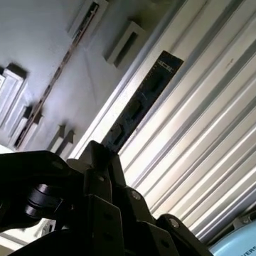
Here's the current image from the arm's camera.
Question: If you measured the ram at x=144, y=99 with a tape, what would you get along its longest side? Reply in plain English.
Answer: My estimate is 5.5 centimetres.

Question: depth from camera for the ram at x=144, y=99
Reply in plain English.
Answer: Its depth is about 13.5 centimetres.

